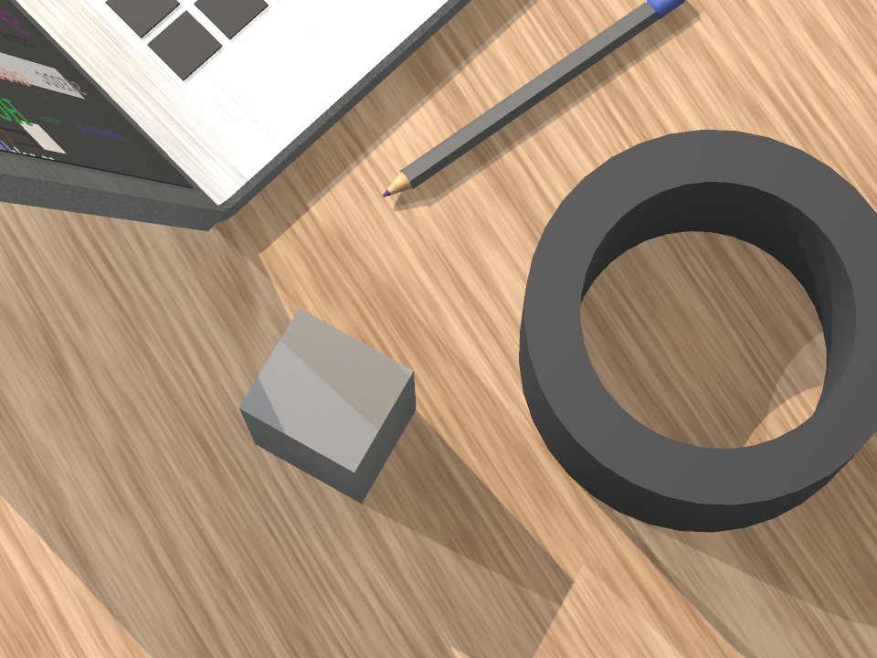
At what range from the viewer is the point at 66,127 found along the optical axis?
571mm

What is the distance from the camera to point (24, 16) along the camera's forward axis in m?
0.641

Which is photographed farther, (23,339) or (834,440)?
(23,339)

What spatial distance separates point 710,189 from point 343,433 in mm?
126

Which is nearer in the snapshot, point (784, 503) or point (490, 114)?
point (784, 503)

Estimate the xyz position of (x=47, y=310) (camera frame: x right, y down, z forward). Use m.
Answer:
(-0.117, -0.006, 0.643)

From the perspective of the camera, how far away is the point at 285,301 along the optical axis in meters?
0.643

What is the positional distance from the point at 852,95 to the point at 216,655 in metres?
0.255

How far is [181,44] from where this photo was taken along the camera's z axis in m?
0.649

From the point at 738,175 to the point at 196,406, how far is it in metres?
0.172

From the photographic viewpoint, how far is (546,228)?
598 millimetres

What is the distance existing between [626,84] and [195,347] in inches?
6.06

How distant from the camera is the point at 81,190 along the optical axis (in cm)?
53.8

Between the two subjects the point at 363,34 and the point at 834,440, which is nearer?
the point at 834,440

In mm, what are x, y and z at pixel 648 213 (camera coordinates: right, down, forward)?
(60, -33, 617)

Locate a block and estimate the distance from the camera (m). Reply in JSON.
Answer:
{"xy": [330, 405], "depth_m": 0.584}

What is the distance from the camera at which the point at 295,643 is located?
618 millimetres

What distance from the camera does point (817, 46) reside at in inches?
26.08
